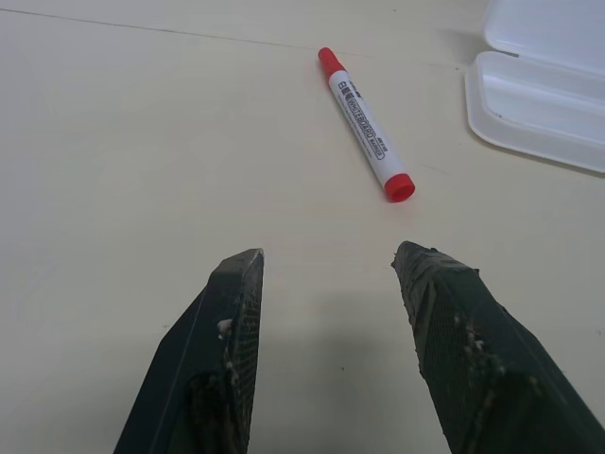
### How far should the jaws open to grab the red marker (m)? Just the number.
0.013

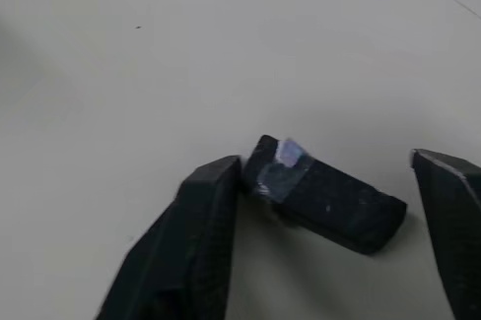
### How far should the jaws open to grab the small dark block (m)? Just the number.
0.016

